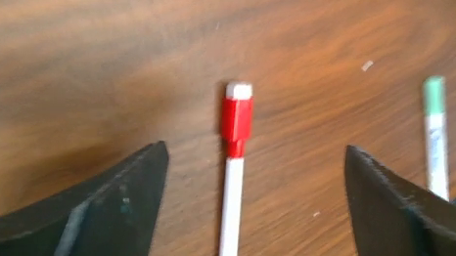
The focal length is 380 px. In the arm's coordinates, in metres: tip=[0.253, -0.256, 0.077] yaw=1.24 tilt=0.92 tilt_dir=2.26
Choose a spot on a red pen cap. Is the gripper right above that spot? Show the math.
Red pen cap: at (237, 102)
Spot straight below the gripper: (189, 127)
Error right in the image ≈ 0.022 m
Error up in the image ≈ 0.013 m
Image right, in the arm's axes = (cos(yaw), sin(yaw)) = (cos(1.24), sin(1.24)) = (0.325, 0.946)
Image up, in the arm's axes = (-sin(yaw), cos(yaw)) = (-0.946, 0.325)
Move = error right × image right + error up × image up = 0.022 × (0.325, 0.946) + 0.013 × (-0.946, 0.325) = (-0.005, 0.025) m
New position = tip + move = (0.253, -0.256) + (-0.005, 0.025) = (0.248, -0.231) m
Distance to move = √((-0.005)² + 0.025²) = 0.025 m
Lined up (within 0.02 m)? 0.025 ≥ 0.02, so no
